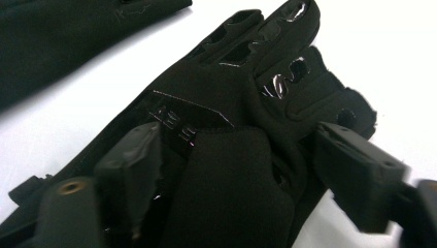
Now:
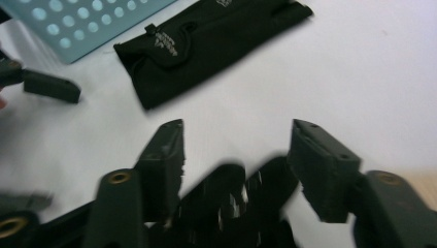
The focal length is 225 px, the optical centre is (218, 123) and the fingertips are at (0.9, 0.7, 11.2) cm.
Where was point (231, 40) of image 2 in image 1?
[46, 43]
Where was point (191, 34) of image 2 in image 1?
out of view
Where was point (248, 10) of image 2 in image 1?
out of view
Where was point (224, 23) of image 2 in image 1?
[36, 10]
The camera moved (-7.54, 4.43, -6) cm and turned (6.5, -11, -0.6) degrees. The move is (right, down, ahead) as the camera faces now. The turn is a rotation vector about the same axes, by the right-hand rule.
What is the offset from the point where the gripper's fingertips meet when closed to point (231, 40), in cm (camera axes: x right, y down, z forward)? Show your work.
Same point in image 1: (46, 43)
Lens distortion: small
Corrected for the turn = (46, 43) rotated by (-6.5, 11, 0.6) degrees = (111, 77)
Shift in x = 111 - 231 = -120 px
Pixels from centre = 111 - 218 = -107 px
Depth = (focal length * move right - pixels from centre * move ahead) / shift = (225 * (-7.54) - (-107) * (-6)) / (-120) = (-1696.5 - 642) / (-120) = -2338.5 / (-120) = 19.5 cm
Right of the camera = (x - centre x) * depth / focal length = (231 - 218) * 19.5 / 225 = 1.1 cm
Down from the camera = (y - centre y) * depth / focal length = (40 - 123) * 19.5 / 225 = -7.2 cm
Offset = (right, down, depth) - fingertips = (1.1, -7.2, 19.5) - (0.9, 0.7, 11.2) = (0.2, -7.9, 8.3) cm
If I closed now, would that point be between the fingertips? no
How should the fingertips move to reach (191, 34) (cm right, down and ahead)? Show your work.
Same point in image 1: out of view, so can't triangulate
Estimated depth ≈ 20.3 cm
Right of the camera = (x - centre x) * depth / focal length = (191 - 218) * 20.3 / 225 = -2.4 cm
Down from the camera = (y - centre y) * depth / focal length = (34 - 123) * 20.3 / 225 = -8.0 cm
Offset = (right, down, depth) - fingertips = (-2.4, -8.0, 20.3) - (0.9, 0.7, 11.2) = (-3.3, -8.7, 9.1) cm
If I closed now, would that point be between the fingertips? no
